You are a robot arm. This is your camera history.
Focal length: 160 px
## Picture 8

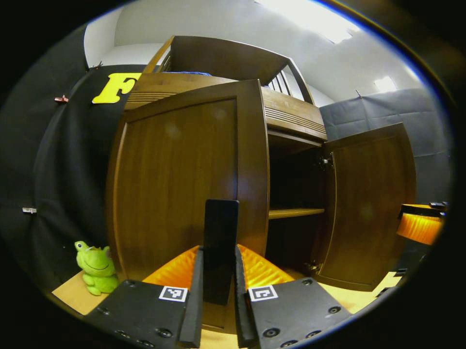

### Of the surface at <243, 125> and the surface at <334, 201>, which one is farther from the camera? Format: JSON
{"answer": "surface at <334, 201>"}

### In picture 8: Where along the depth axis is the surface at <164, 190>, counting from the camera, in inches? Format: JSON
{"answer_in": 7.2}

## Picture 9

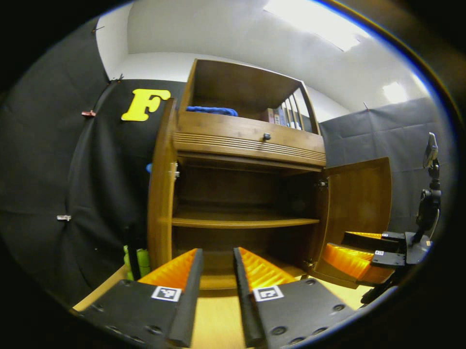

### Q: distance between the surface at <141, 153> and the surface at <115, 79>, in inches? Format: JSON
{"answer_in": 31.7}

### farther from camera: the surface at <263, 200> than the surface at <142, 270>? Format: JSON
{"answer": true}

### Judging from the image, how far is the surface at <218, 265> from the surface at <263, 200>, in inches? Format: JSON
{"answer_in": 18.1}

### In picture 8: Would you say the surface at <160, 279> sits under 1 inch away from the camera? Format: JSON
{"answer": false}

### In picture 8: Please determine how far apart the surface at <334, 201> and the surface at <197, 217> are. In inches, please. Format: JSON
{"answer_in": 15.4}

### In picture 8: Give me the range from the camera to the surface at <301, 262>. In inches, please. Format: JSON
{"answer_in": 17.3}

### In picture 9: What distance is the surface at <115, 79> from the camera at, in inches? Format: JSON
{"answer_in": 28.3}

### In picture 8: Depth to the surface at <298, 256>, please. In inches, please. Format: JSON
{"answer_in": 18.3}

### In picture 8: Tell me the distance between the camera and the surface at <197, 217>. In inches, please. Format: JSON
{"answer_in": 6.7}

